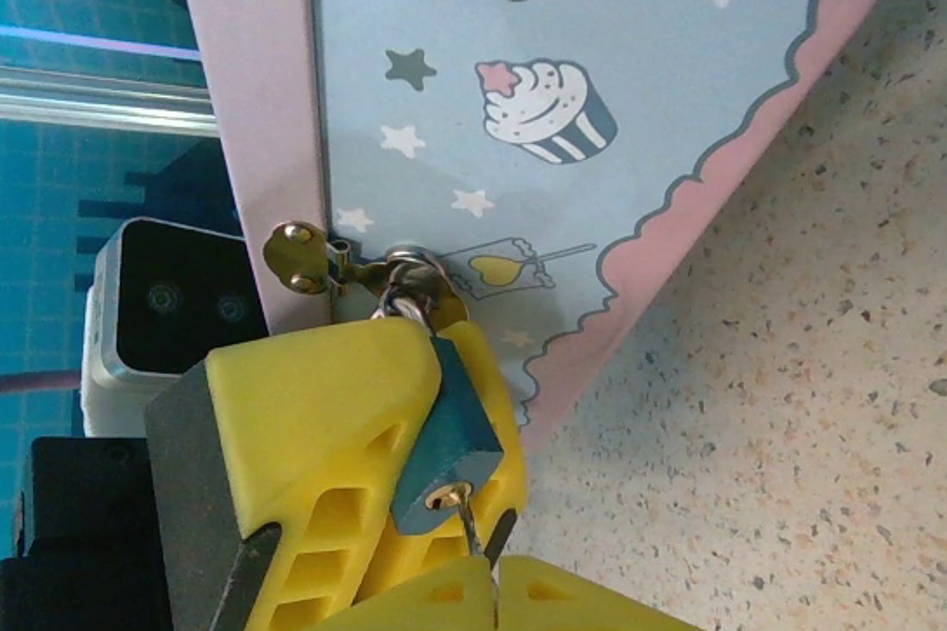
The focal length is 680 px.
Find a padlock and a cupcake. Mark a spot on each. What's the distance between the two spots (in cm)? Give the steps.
Padlock: pixel (445, 447), depth: about 10.6 cm
Cupcake: pixel (549, 110), depth: about 9.3 cm
Offset across the image: about 5.0 cm
Depth offset = 10.6 - 9.3 = 1.3 cm
Straight-line distance = sqrt(offset across the image^2 + depth offset^2) = sqrt(5.0^2 + 1.3^2) = 5.2 cm
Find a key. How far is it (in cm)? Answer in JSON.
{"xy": [471, 525], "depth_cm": 11.8}
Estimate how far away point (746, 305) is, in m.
0.176
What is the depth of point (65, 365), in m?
0.708
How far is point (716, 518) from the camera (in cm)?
18.6
